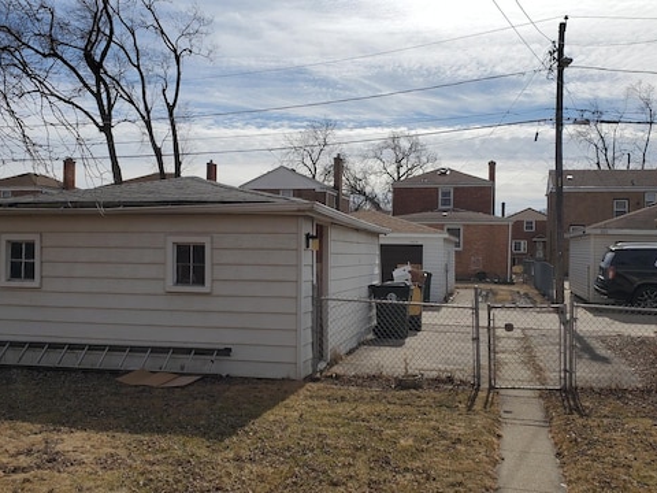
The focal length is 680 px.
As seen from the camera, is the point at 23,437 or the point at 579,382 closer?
the point at 23,437

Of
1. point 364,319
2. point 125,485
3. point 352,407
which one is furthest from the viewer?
point 364,319

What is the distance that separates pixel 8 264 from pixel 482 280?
31.2 m

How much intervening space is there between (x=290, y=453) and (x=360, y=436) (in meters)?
0.83

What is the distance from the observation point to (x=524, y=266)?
39452mm

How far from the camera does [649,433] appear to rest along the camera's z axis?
6630 millimetres

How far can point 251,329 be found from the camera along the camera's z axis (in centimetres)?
937

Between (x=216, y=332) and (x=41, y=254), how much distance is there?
3.06 m

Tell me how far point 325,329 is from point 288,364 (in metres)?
1.11

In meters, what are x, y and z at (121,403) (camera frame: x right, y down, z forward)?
(-2.39, 1.80, 7.77)

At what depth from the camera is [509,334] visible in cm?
1455

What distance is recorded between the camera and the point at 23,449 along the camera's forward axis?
6028 millimetres

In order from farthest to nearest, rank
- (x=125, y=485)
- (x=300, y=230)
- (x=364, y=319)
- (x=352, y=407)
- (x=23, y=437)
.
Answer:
(x=364, y=319) > (x=300, y=230) > (x=352, y=407) > (x=23, y=437) > (x=125, y=485)

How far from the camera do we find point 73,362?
32.6 ft

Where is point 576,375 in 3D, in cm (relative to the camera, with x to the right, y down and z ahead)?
(350, 182, 953)

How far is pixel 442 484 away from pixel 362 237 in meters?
8.64

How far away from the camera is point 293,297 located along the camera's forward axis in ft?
30.1

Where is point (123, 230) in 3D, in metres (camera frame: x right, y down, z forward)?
(-2.99, -0.23, 9.87)

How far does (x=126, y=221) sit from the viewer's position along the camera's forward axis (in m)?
9.86

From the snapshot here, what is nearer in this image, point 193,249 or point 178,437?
point 178,437

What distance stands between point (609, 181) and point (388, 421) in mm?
43690

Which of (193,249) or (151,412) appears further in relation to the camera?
(193,249)

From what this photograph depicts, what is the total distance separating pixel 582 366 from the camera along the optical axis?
34.6 ft
